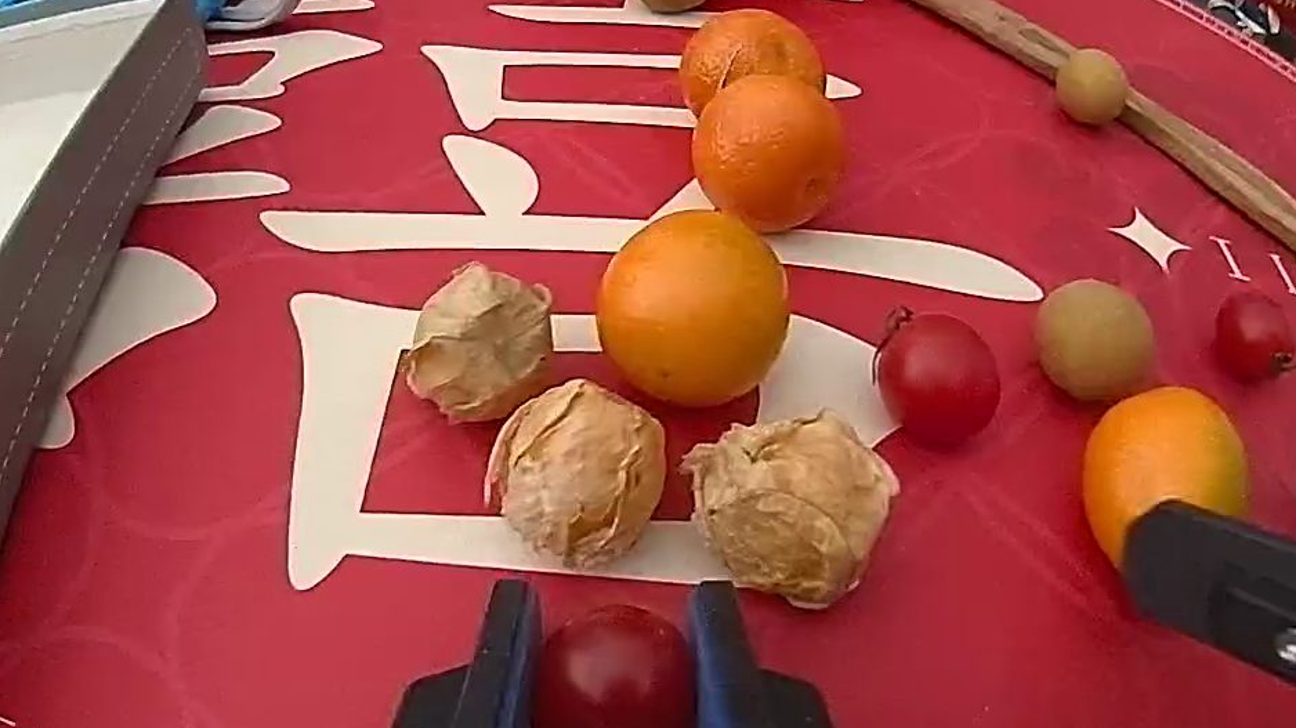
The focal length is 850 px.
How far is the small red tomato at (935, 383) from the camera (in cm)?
15.8
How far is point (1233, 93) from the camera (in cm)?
28.9
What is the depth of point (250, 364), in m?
0.164
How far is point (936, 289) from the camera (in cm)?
18.6
